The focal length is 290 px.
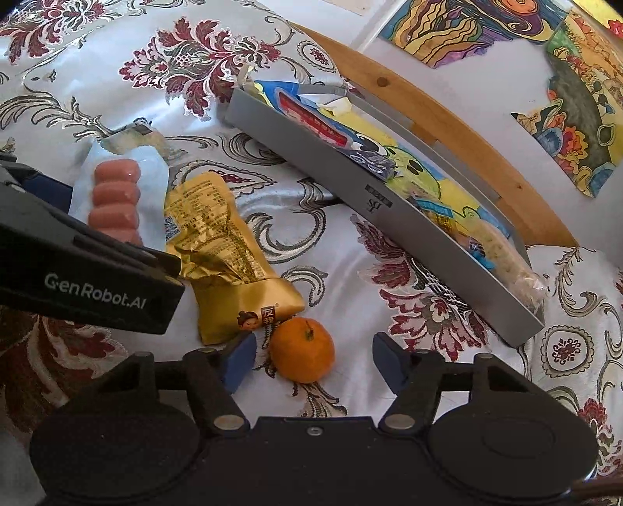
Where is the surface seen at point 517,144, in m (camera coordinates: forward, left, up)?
(0.404, -0.373, 0.229)

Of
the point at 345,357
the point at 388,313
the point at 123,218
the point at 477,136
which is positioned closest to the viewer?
the point at 123,218

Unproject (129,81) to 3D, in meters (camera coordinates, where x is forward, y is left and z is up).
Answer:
(0.197, 0.181, 0.184)

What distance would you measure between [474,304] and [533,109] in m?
0.450

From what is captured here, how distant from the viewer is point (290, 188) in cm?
20.9

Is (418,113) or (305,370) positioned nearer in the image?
(305,370)

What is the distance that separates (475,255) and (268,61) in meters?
0.315

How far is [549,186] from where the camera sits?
1.314 feet

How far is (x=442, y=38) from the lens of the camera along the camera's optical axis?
380 mm

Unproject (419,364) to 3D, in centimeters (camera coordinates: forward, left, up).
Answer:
(8.6, -3.4, -3.1)

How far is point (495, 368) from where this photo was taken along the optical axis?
7.6 centimetres

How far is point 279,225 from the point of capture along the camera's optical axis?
191 mm

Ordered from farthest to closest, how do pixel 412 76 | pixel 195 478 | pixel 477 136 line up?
pixel 412 76, pixel 477 136, pixel 195 478

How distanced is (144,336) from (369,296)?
14.1 cm

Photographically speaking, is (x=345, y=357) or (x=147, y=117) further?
(x=147, y=117)

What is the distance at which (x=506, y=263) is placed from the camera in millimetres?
209

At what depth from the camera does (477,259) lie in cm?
20.1

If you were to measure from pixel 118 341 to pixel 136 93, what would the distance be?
229 mm

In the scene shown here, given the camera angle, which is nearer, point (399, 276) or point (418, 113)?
point (399, 276)

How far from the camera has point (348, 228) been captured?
214mm

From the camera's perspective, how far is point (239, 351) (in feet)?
0.338

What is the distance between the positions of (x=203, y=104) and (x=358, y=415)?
0.990ft

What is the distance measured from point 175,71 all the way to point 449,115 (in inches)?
15.69
